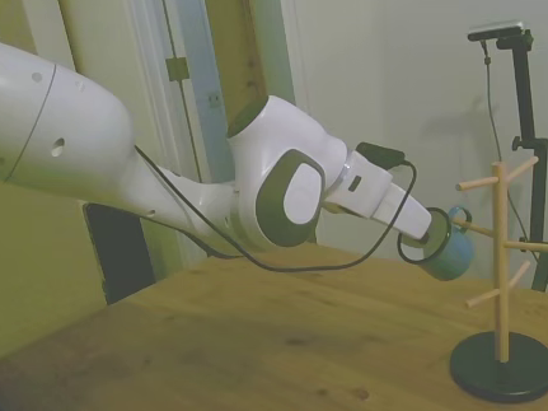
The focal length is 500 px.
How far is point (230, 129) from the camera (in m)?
0.582
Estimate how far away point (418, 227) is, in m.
0.620
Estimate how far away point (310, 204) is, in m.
0.559
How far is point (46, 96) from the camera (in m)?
0.411
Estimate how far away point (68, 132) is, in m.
0.405
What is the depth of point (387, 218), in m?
0.603
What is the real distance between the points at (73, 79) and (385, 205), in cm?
35.6
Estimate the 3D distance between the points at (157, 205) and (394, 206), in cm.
27.7
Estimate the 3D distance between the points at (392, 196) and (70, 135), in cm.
35.2
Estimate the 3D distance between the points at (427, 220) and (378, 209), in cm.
6.8
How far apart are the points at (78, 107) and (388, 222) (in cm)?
35.3
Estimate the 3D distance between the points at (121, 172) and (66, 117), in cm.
7.8
